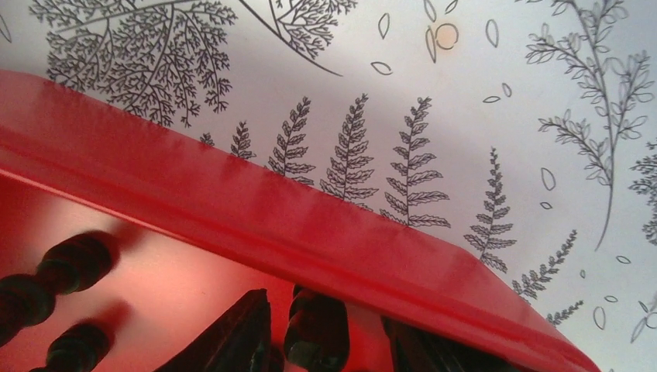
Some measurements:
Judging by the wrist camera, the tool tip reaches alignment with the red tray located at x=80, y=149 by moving up.
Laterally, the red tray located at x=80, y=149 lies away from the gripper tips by 1.8 in left.
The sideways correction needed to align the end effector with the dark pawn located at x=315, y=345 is 0.2 in left.
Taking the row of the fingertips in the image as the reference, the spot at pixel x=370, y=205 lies above it.
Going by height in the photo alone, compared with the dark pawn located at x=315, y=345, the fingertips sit higher.
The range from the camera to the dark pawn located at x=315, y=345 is 3.1 in.
